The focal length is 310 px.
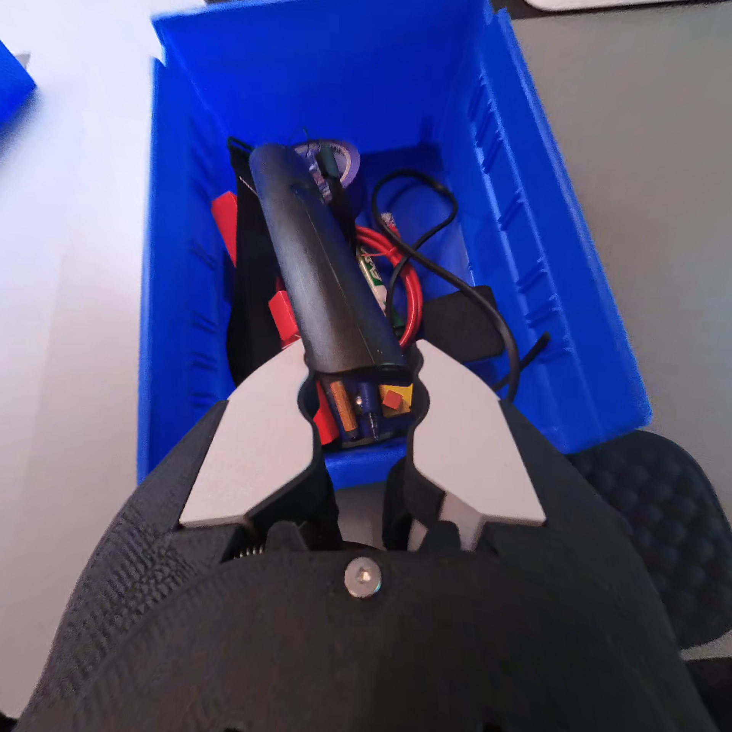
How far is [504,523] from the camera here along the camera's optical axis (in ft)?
0.200

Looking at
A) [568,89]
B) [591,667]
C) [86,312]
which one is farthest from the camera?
[568,89]

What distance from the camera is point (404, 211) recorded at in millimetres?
270

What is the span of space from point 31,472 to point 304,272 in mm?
278

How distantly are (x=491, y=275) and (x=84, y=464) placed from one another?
1.085 ft

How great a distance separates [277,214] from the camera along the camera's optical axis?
5.24 inches

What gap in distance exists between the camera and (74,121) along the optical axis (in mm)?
325

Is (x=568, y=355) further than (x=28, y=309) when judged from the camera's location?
No

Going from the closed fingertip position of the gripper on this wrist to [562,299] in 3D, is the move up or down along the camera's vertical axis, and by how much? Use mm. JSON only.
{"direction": "up", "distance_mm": 25}

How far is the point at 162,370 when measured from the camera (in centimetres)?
14.5

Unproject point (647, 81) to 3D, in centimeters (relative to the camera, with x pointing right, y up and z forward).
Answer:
(27.5, 27.8, 29.9)

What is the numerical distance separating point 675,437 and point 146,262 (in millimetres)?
353

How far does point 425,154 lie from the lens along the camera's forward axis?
0.931 feet

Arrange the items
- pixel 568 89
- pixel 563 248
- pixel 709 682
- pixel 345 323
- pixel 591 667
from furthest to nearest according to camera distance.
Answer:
pixel 568 89 > pixel 709 682 > pixel 563 248 > pixel 345 323 > pixel 591 667

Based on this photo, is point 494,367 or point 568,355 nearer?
point 568,355

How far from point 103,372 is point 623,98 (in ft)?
1.734

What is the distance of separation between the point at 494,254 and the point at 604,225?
13.2cm

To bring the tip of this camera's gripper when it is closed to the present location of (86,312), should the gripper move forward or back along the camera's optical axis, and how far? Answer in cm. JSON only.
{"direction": "forward", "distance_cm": 11.5}

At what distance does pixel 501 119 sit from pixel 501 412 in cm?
20.3

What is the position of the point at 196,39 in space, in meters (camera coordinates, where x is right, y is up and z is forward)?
(-0.109, 0.210, 0.198)

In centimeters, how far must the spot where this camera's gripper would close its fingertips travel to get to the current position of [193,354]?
9.7

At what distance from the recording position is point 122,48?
1.116ft

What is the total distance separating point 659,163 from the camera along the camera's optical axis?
0.910 ft

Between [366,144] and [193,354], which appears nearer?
[193,354]

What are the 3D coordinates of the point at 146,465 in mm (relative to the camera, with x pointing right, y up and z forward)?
(-91, -41, 127)

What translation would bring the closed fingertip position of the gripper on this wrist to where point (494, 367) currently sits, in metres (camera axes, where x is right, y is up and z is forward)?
(0.095, -0.011, 0.082)

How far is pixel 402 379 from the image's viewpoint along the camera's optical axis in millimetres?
117
